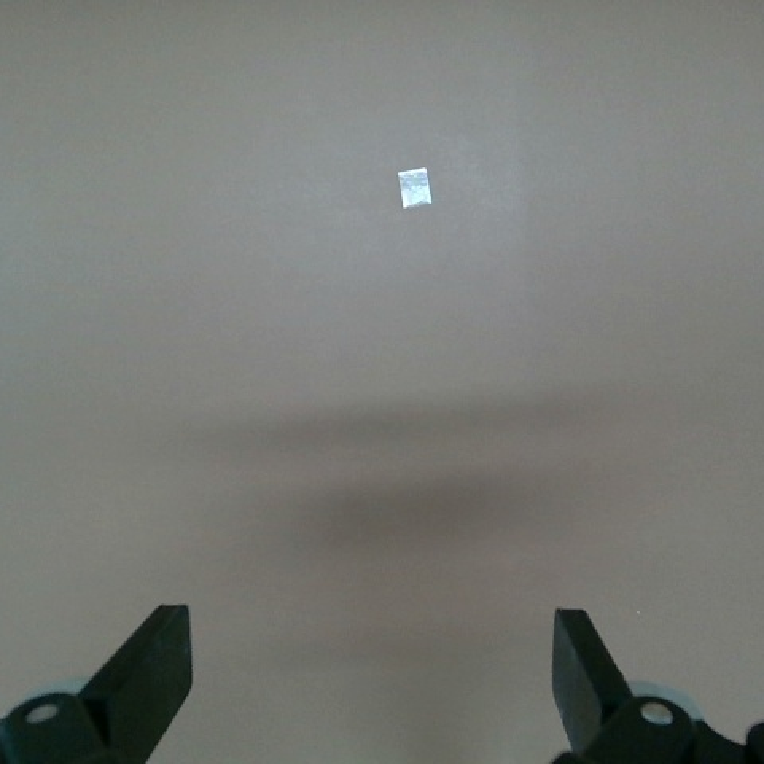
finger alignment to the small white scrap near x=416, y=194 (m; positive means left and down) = [-0.01, -0.19]
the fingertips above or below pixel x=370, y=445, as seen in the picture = below
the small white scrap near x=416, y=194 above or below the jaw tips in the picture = above
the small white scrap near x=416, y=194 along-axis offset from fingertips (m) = 0.37
